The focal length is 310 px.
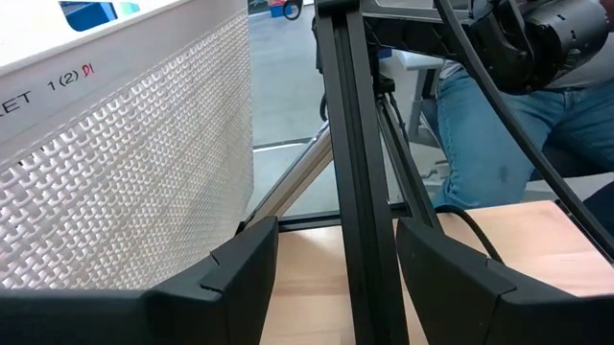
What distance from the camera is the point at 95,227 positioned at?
0.388 feet

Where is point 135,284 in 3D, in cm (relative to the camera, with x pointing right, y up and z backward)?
(-8.3, -5.2, -14.7)

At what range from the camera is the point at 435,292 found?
3.08 inches

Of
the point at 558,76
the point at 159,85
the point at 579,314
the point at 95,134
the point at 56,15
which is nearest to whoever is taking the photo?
the point at 579,314

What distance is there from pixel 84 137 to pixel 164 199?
62mm

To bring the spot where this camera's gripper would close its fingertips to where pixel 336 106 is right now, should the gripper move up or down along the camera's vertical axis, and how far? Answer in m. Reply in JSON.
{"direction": "up", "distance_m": 0.048}

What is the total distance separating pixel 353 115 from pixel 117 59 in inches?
3.70

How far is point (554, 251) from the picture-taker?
9.64 inches

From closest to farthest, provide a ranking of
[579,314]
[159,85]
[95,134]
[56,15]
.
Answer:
1. [579,314]
2. [95,134]
3. [159,85]
4. [56,15]

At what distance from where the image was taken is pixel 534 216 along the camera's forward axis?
0.900 ft

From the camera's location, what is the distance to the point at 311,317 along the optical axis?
0.232 m

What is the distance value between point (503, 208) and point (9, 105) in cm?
33.6

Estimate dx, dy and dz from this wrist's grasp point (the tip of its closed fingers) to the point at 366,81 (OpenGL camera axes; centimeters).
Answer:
(1.4, 5.8, -2.0)

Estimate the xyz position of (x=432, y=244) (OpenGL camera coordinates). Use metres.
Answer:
(0.032, -0.018, -0.080)

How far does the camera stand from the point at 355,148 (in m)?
0.127

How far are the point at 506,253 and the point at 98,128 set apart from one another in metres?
0.287

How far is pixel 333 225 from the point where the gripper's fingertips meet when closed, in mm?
189

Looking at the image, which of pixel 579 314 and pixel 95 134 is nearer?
pixel 579 314

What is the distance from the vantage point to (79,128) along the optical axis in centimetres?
10.5

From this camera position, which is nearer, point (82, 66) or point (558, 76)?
point (82, 66)

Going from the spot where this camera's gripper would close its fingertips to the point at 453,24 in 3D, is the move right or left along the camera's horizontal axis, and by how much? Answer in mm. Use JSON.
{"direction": "right", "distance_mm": 58}

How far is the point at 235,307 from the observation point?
62mm

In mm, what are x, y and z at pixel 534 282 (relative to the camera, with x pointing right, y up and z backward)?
(45, -21, -61)

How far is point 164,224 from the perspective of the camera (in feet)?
0.545

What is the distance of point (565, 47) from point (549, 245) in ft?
0.500

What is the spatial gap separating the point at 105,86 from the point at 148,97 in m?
0.026

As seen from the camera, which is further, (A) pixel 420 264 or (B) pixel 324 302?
(B) pixel 324 302
